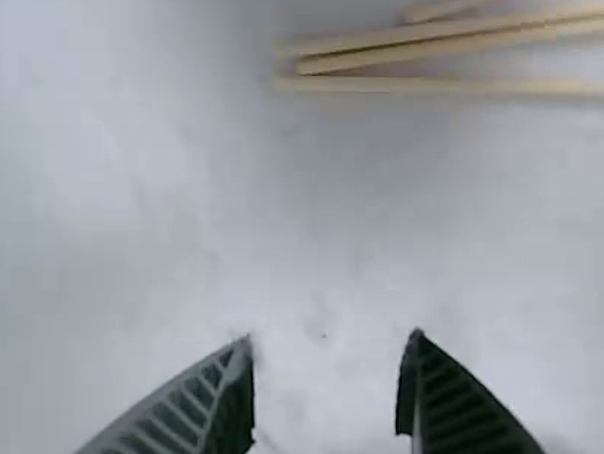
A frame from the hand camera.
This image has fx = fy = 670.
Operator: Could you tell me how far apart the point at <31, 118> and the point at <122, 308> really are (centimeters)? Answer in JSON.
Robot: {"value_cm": 8.6}
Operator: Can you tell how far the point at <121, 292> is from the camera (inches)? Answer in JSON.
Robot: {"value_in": 10.9}
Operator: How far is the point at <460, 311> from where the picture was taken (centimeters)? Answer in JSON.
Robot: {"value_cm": 24.4}
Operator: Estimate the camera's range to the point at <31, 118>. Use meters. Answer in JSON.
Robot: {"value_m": 0.275}
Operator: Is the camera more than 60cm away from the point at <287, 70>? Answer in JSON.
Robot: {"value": false}
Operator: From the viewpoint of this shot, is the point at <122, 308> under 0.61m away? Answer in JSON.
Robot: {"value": true}
